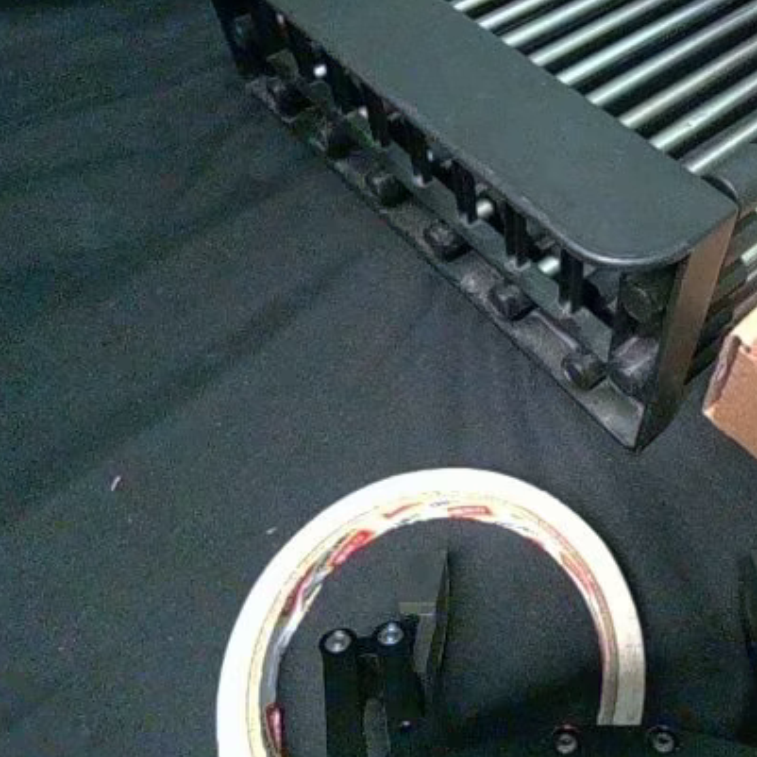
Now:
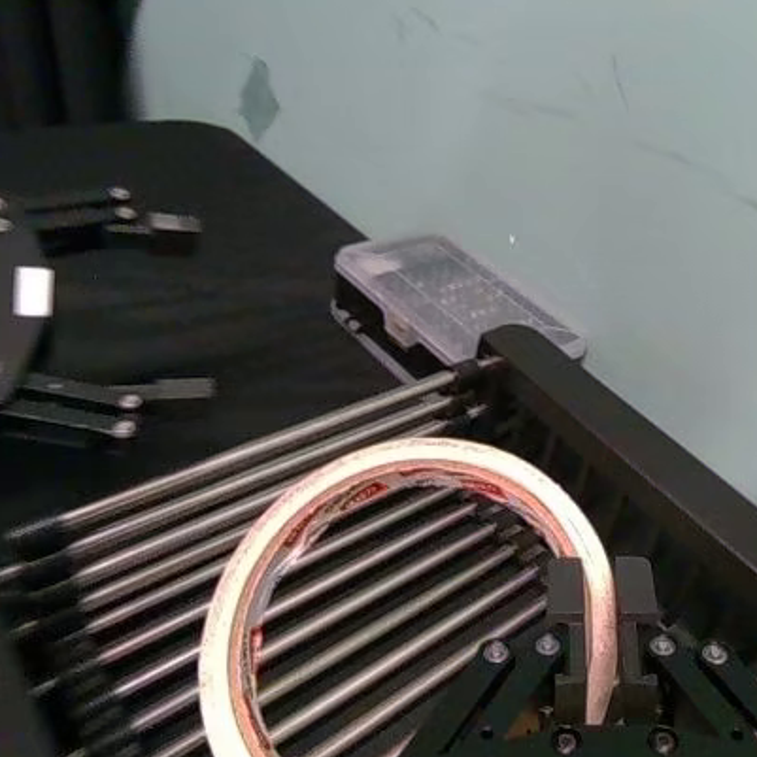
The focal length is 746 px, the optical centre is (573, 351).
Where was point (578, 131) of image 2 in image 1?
out of view
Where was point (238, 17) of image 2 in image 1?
out of view
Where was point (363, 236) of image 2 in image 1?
out of view
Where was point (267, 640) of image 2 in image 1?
[508, 34]
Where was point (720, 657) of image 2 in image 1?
on the gripper
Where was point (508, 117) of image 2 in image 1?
out of view
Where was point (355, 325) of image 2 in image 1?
out of view
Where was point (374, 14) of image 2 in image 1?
out of view
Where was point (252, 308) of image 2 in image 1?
out of view
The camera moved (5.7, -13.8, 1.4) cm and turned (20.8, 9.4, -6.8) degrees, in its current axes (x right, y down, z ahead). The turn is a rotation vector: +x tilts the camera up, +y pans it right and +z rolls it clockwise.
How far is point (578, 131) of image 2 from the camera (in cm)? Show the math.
Match in image 1: out of view, so can't triangulate
Depth ≈ 44.2 cm
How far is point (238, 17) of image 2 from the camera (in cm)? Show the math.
Match in image 1: out of view, so can't triangulate
Depth ≈ 69.7 cm
